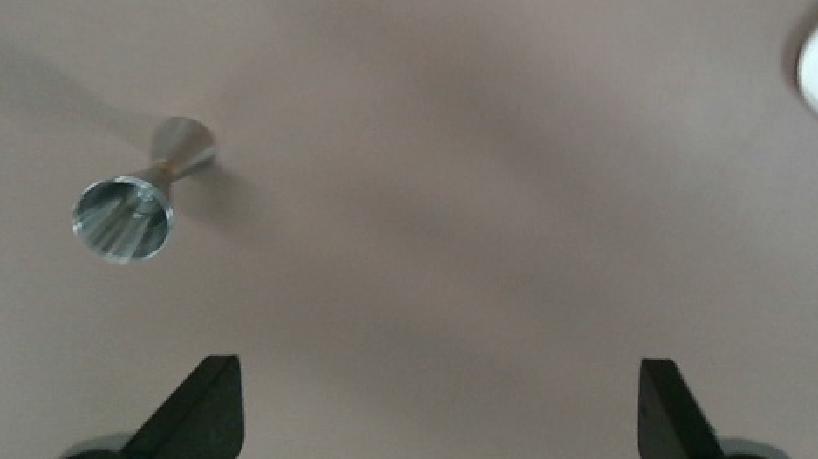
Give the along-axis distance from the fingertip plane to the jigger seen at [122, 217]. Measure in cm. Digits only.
20.0
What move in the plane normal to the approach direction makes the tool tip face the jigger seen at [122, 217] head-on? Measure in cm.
left: 18.5 and up: 0.4
